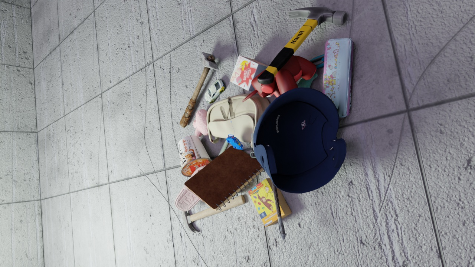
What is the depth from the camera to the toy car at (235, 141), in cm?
111.7
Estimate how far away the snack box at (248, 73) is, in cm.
112.4
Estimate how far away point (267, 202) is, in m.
1.066
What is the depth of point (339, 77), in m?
0.918
